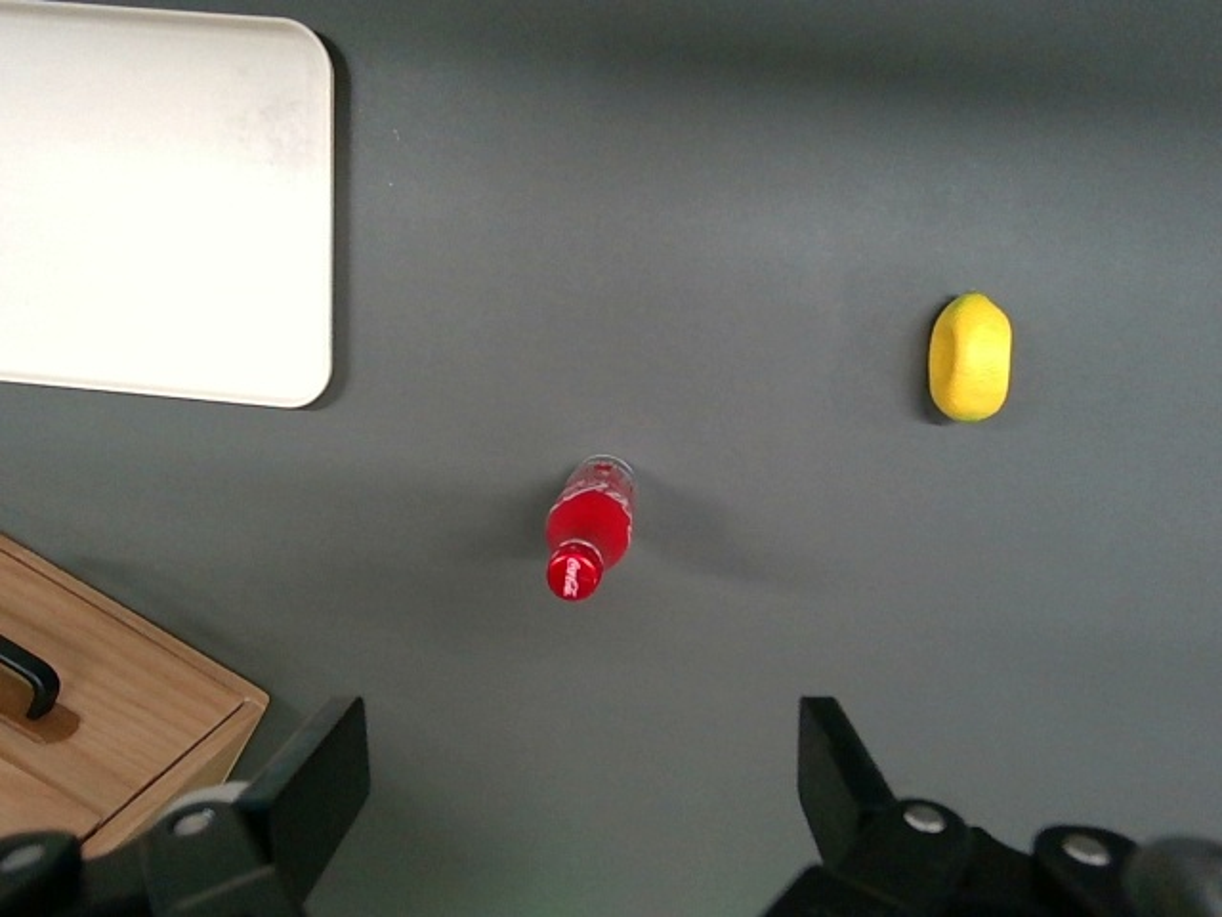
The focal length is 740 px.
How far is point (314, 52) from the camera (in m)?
0.509
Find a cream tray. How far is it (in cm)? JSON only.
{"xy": [153, 209], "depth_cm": 54.1}
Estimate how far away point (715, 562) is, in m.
0.570
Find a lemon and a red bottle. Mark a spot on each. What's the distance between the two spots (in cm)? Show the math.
Lemon: pixel (969, 356), depth ≈ 48.6 cm
Red bottle: pixel (587, 528), depth ≈ 41.7 cm
Difference in the image plane ≈ 27.2 cm
Depth difference = 48.6 - 41.7 = 6.9 cm
Total distance = √(difference in the image plane² + depth difference²) = √(27.2² + 6.9²) = 28.1 cm
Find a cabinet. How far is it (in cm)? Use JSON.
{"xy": [117, 707], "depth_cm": 52.3}
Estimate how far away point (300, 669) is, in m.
0.612
